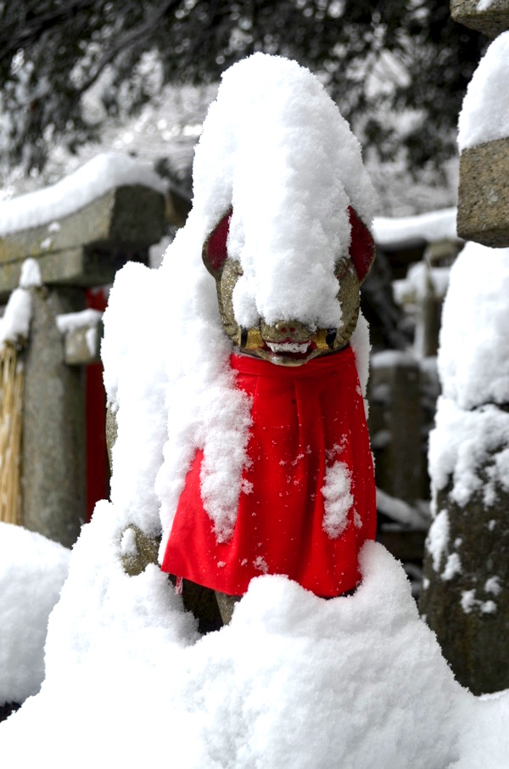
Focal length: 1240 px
What's the span of the snow-covered stone statue at (x=265, y=347) along its longest direction, in feet? Reply in plain English. -> At full length, the snow-covered stone statue at (x=265, y=347) measures close to 2.2 ft.
Set the gripper width for the snow cap on statue head at (x=280, y=188): how wide is it, in feet? Reply in plain English. -> The true width of the snow cap on statue head at (x=280, y=188) is 0.7 ft.
How wide is the red bib at (x=287, y=485), so I know how far to open the claw, in feet? Reply in plain English. -> The real-world width of the red bib at (x=287, y=485) is close to 0.8 ft.
How big is the red bib at (x=287, y=485) along its longest side, in feet? Reply in plain English. -> Measured end to end, the red bib at (x=287, y=485) is approximately 1.1 ft.
